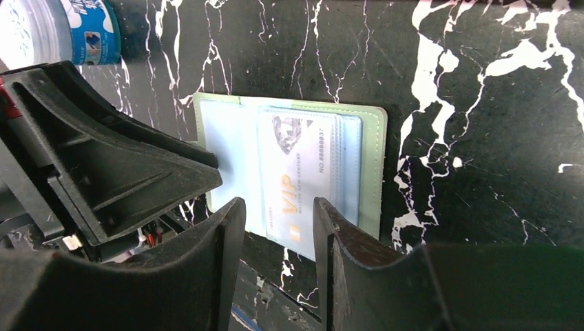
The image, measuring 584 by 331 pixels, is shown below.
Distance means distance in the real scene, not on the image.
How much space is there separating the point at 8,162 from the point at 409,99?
197mm

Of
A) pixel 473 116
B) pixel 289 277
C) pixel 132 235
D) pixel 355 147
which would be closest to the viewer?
pixel 473 116

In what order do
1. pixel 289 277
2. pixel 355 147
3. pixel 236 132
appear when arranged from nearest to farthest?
pixel 355 147 → pixel 236 132 → pixel 289 277

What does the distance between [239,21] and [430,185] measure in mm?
150

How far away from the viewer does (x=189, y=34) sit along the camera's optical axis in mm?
224

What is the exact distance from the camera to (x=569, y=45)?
10.0 centimetres

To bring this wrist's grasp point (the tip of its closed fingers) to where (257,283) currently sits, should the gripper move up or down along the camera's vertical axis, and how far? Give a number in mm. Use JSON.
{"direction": "down", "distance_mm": 85}

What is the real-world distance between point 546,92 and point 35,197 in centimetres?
23.6

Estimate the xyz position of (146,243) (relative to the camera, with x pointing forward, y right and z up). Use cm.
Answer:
(37.7, -18.5, -9.4)

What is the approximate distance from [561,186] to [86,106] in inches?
9.93

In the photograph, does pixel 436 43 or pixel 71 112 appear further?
pixel 71 112

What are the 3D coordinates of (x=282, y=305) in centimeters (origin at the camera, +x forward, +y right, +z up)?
(25.0, -0.9, -11.5)

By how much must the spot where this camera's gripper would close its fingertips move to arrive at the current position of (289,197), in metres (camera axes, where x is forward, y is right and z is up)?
(0.042, 0.006, -0.001)

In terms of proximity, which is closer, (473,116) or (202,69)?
(473,116)

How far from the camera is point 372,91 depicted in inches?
5.80

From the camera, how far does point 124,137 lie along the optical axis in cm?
17.4

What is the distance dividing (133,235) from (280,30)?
0.32 m

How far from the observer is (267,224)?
0.21m

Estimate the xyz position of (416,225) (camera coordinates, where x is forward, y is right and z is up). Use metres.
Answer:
(0.153, 0.063, -0.029)

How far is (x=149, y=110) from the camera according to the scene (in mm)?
297

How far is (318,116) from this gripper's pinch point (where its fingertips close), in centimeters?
5.2

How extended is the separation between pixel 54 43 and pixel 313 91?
0.24m

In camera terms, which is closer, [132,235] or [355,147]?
[355,147]

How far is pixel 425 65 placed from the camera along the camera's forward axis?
0.13 meters

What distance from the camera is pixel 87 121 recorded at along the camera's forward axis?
160 mm

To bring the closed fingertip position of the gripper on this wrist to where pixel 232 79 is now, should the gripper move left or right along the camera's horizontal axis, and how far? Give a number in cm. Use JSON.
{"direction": "left", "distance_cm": 3.4}

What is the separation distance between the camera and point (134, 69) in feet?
0.96
